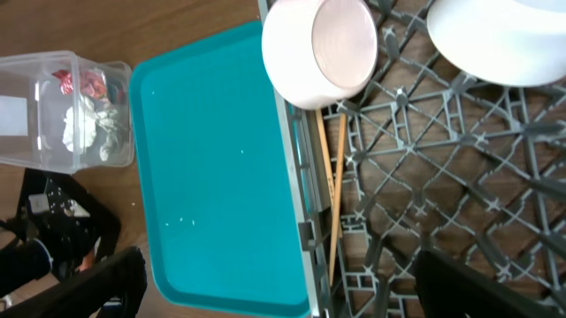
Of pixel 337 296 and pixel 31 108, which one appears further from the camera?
pixel 31 108

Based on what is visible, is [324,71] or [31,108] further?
[31,108]

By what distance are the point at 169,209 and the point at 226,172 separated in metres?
0.140

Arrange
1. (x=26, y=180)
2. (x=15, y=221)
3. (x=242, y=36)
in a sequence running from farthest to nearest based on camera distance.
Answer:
(x=26, y=180)
(x=15, y=221)
(x=242, y=36)

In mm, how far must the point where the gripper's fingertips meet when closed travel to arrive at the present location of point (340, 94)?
199

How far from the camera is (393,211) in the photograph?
0.332 m

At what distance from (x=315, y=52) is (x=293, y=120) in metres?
0.077

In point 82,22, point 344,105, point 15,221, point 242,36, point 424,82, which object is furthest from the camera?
point 82,22

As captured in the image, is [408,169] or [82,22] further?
[82,22]

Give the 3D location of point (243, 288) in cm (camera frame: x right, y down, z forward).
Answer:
(-5.6, 19.9, 43.4)

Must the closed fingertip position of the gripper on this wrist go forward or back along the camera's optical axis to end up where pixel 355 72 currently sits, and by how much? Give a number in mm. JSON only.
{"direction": "forward", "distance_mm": 168}

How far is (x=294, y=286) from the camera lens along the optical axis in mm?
397

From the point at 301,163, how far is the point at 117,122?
0.359m

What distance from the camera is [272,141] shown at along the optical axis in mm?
398

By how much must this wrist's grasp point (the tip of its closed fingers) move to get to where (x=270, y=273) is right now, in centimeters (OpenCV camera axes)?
(-1.4, 13.2, 31.7)

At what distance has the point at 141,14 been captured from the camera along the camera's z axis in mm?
495

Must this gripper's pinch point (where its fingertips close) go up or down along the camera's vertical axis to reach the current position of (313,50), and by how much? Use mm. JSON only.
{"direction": "up", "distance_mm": 123}

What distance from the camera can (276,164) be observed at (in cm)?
39.7

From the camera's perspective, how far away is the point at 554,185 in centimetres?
26.2

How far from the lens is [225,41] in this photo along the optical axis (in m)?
0.418

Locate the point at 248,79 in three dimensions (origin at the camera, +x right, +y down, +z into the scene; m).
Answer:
(-0.046, -0.112, 0.410)

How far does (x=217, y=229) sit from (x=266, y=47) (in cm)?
29.6

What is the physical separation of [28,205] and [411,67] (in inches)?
23.91

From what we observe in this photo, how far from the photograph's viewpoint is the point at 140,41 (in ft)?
1.641

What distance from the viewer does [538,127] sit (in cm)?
26.7

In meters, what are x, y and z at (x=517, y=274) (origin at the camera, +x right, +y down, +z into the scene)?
(0.234, 0.115, 0.281)

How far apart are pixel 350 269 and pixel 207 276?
241 millimetres
